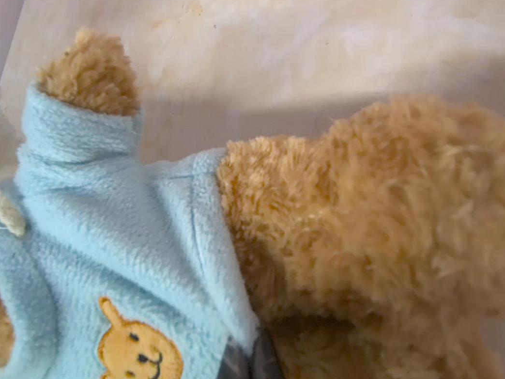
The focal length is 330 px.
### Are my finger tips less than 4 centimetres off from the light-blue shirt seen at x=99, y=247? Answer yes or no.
No

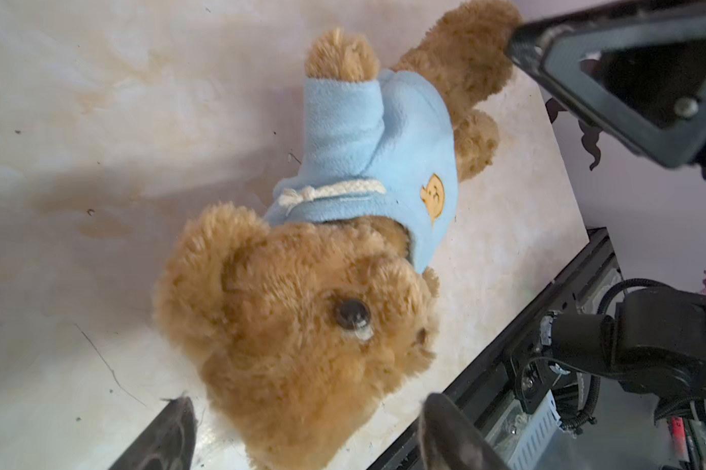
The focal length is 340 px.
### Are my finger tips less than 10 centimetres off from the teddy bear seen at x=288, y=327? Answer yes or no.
Yes

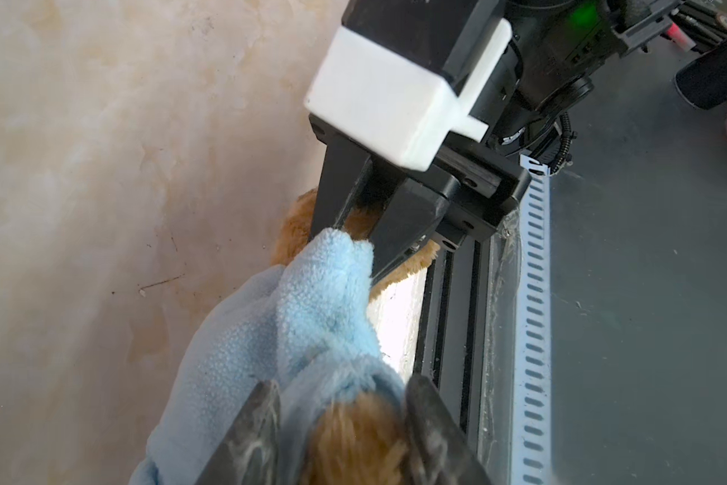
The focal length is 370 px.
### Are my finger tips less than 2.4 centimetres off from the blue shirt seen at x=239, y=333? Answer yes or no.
No

